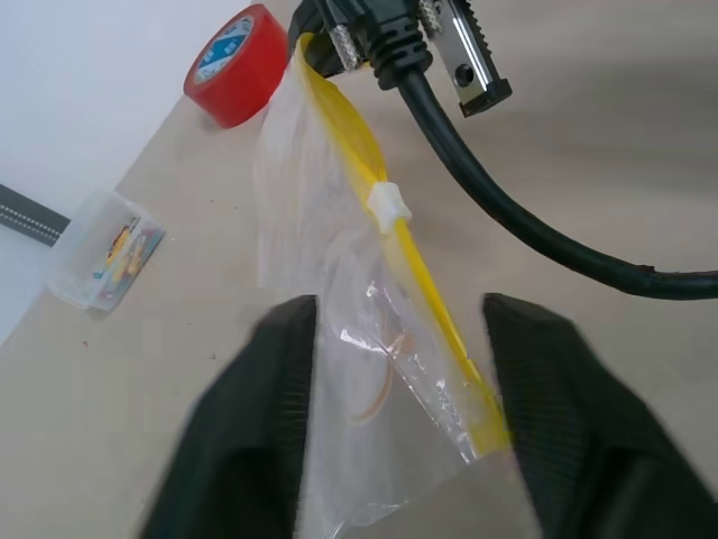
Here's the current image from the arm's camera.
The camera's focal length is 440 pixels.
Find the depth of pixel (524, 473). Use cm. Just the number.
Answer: 8.1
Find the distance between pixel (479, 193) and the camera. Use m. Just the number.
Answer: 0.103
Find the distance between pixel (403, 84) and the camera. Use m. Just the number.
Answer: 0.109
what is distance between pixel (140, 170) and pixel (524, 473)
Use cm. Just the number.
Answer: 59.3
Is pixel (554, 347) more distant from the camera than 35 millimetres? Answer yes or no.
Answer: Yes
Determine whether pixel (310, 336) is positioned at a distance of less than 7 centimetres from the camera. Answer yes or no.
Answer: No
